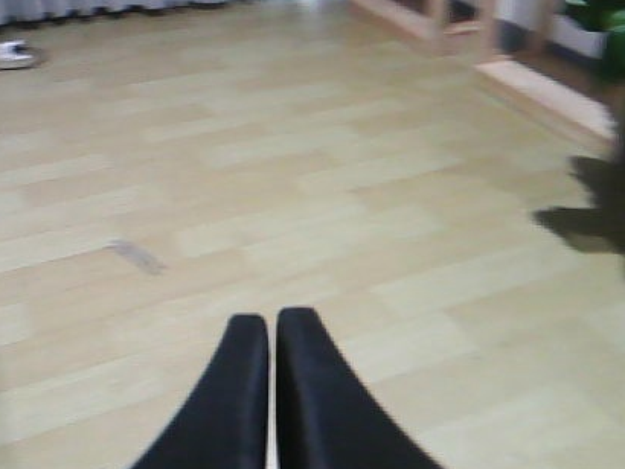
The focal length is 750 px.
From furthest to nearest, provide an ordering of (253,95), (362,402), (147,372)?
(253,95) → (147,372) → (362,402)

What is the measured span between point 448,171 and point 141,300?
939 mm

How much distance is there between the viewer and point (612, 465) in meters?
1.285

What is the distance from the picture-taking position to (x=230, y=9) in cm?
324.3

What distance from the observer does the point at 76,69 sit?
230.0 centimetres

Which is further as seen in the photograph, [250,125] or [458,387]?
[250,125]

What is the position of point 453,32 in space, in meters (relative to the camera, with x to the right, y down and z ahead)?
(0.523, -0.749, 2.794)

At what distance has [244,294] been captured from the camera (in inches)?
63.17

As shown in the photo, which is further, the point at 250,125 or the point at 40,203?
the point at 250,125

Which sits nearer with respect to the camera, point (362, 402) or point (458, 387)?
point (362, 402)

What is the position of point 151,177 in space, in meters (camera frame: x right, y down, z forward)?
(-0.431, -0.153, 2.007)

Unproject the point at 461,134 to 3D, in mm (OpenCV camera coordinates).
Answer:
(442, -298, 2266)

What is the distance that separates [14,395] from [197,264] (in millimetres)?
565

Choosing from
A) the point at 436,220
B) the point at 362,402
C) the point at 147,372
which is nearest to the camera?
the point at 362,402

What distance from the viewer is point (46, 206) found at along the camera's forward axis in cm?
164.9

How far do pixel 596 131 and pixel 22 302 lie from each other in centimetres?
158.8

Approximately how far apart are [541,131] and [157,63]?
4.413 ft

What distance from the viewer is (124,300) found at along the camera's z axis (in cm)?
157.5

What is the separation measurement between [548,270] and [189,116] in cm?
117.7

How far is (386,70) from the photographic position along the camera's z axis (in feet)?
8.809

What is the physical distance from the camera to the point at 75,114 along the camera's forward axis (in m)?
2.020

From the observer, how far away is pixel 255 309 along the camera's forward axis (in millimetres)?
1567

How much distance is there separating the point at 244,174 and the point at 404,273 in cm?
57.1
